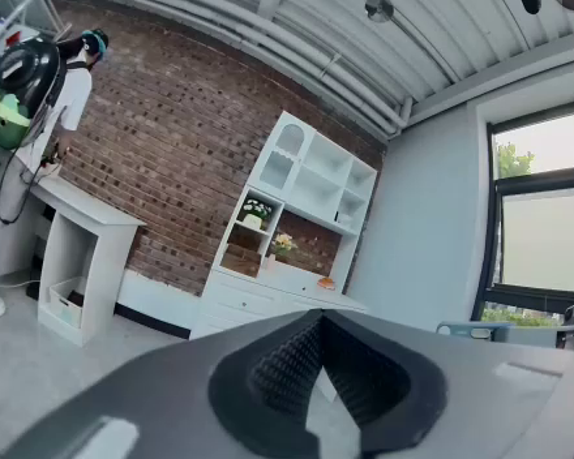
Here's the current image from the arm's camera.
Input: The spot at pixel (x=476, y=313) further away than the spot at pixel (x=213, y=48)? (Y/N)
Output: N
Input: the depth at the spot at pixel (x=355, y=176)? Use metres.
Output: 1.83
Input: Give me the range from the camera to the spot at pixel (x=388, y=101). Use metres.
Output: 1.84
Input: Quick one: depth of the spot at pixel (x=352, y=68)? Use metres.
Output: 1.64
Input: How far apart are the spot at pixel (x=476, y=313) and the spot at pixel (x=213, y=48) in real space, point to point? Use metres.
Output: 3.17
Input: is the camera less than 3.9 m away from the spot at pixel (x=328, y=106)
(Y/N)
Output: Y
Input: I need the actual distance from the spot at pixel (x=388, y=101) to the spot at pixel (x=352, y=68), not the on-screen one. Use metres.
Output: 0.58
